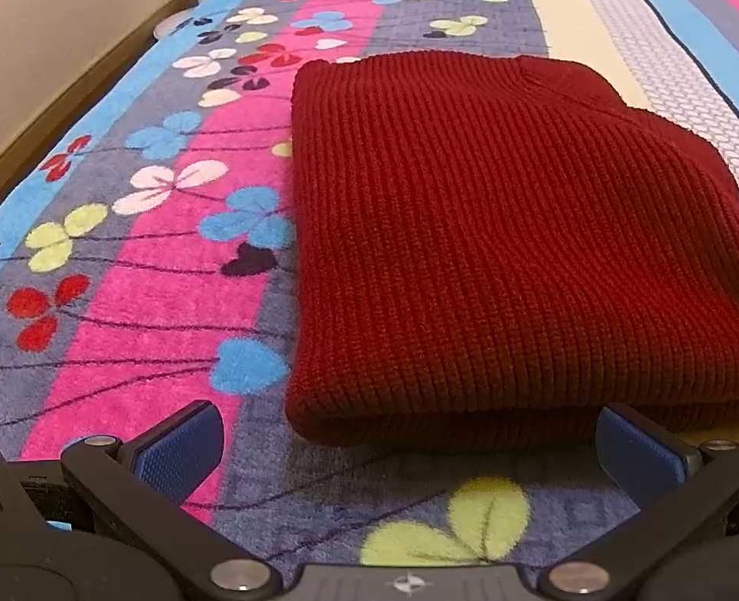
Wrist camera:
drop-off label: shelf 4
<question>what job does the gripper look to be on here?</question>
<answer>folding or picking up a garment</answer>
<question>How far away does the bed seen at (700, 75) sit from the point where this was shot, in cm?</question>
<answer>approx. 54.7 cm</answer>
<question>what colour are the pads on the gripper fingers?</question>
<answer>The finger pads are blue.</answer>
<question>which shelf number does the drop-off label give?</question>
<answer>The label gives shelf 4.</answer>
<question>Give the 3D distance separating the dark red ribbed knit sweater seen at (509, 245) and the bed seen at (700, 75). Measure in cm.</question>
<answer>approx. 50.5 cm</answer>
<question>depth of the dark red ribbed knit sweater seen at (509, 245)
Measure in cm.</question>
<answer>approx. 23.4 cm</answer>
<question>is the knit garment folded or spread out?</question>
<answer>It's folded.</answer>
